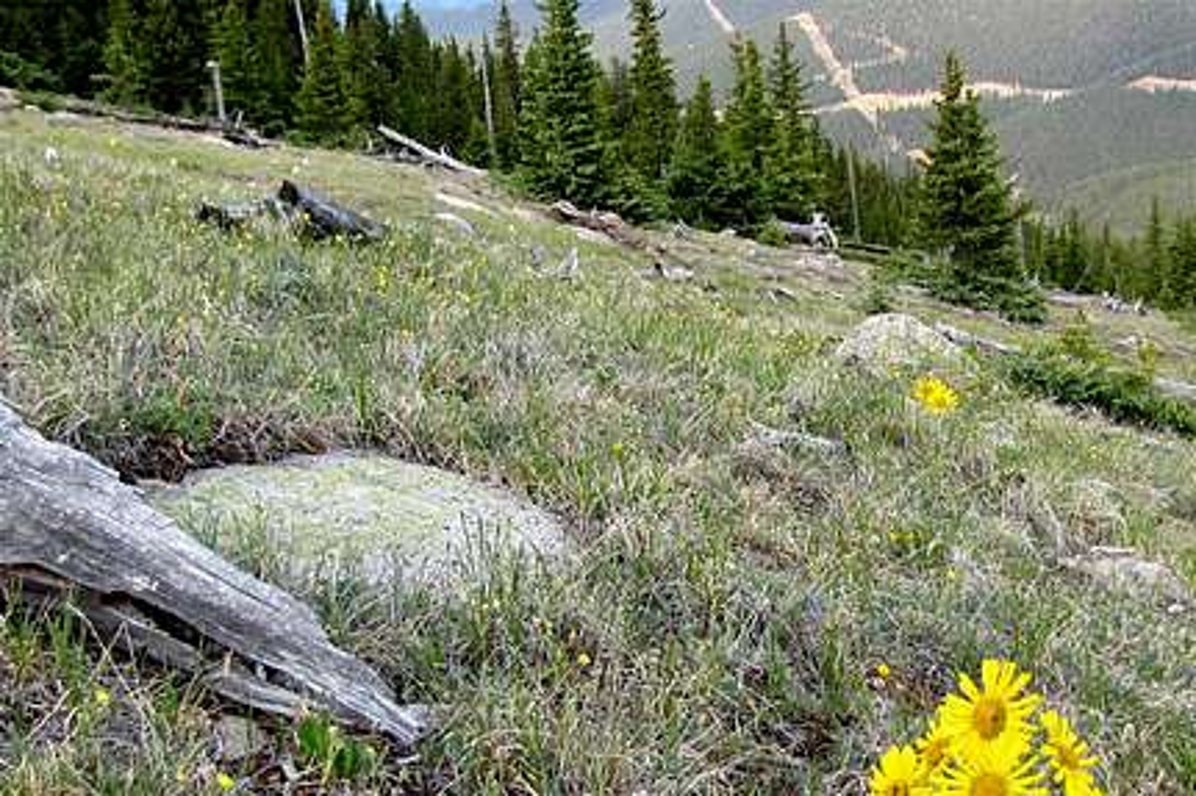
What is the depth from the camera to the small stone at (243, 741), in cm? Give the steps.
Edge pixels: (212, 737), (266, 737)
True size across the view ≈ 13.7 cm
Size in pixels = 266 - 212 = 54 px
Focal length ≈ 1140 px
Depth = focal length · true size / size in pixels = 1140 · 13.7 / 54 = 289.2 cm
